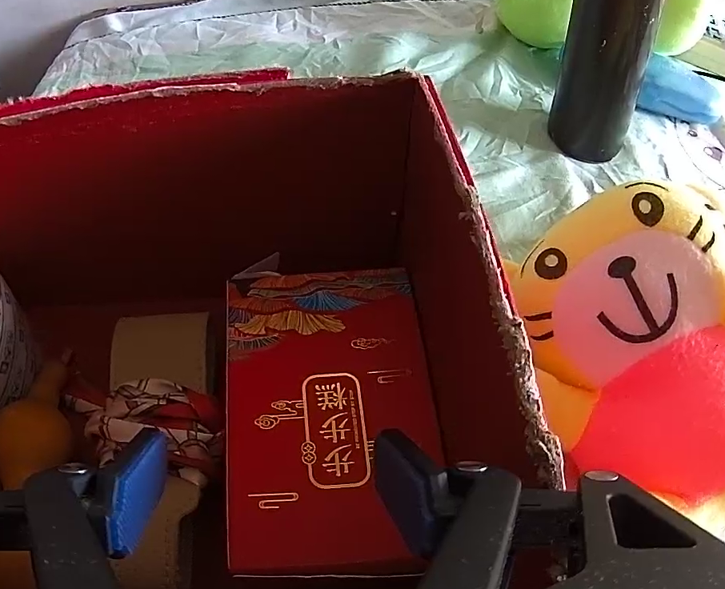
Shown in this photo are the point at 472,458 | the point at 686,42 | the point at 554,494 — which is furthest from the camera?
the point at 686,42

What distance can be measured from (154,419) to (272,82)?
0.456ft

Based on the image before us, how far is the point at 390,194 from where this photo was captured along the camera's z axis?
10.28 inches

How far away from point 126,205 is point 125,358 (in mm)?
67

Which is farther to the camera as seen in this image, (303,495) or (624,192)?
(624,192)

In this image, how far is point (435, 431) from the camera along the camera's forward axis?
0.727 ft

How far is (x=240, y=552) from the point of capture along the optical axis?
0.187m

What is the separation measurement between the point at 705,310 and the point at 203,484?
8.50 inches

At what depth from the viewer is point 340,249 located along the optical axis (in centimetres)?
28.4

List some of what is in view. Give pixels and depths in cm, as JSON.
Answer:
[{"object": "red carton", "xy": [322, 414], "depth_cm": 22.2}, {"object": "tiger toy", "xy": [666, 350], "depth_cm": 22.3}, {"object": "dark flask", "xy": [618, 6], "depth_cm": 30.9}]

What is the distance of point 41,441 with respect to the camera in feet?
0.702

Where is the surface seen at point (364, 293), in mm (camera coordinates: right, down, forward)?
(1, -1, 258)

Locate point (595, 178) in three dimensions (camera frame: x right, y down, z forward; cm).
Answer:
(16.4, -8.0, 38.9)

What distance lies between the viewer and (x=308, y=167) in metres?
0.244

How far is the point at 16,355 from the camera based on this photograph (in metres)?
0.236

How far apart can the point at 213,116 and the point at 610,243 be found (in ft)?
0.575

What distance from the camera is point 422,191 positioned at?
8.93 inches

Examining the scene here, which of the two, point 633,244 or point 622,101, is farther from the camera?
point 622,101
